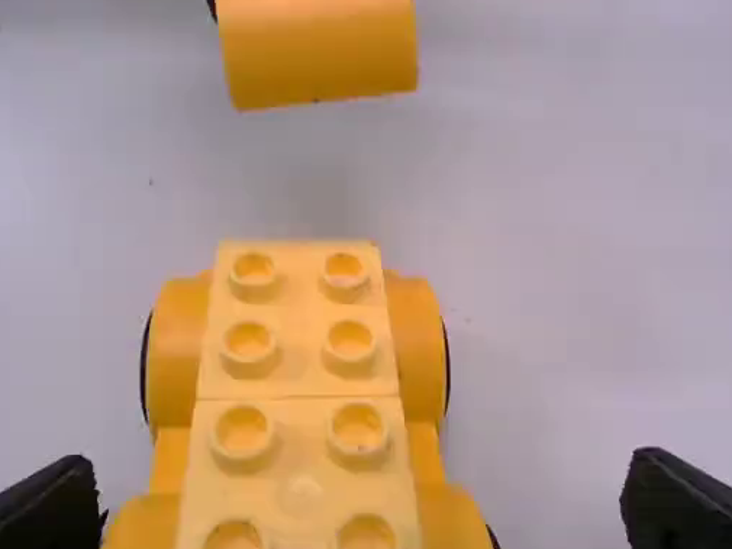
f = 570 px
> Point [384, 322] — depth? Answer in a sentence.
The distance from the camera to point [384, 322] is 0.100 metres.
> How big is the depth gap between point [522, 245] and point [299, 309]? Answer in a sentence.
The camera's distance to point [522, 245] is greater than its distance to point [299, 309] by 0.078 metres.
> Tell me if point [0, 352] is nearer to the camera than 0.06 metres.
No.
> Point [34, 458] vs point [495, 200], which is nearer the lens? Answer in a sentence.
In this photo, of point [34, 458] and point [495, 200], the one closer to the camera is point [34, 458].
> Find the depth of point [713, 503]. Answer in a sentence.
Judging by eye, point [713, 503] is 0.072 metres from the camera.
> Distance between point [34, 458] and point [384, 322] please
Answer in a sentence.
As the crow flies, point [34, 458] to point [384, 322] is 0.081 metres.
